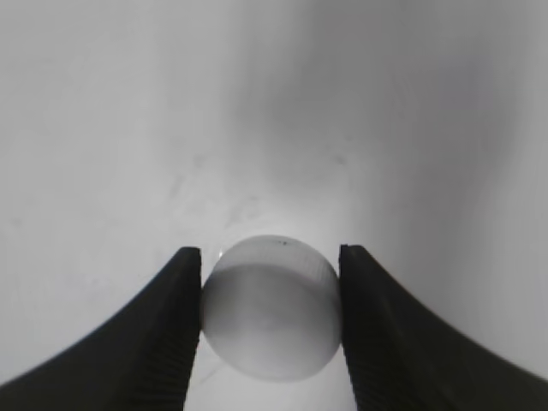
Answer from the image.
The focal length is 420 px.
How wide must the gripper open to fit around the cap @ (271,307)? About 3.6cm.
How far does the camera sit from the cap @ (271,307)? Somewhere near 10.8cm.
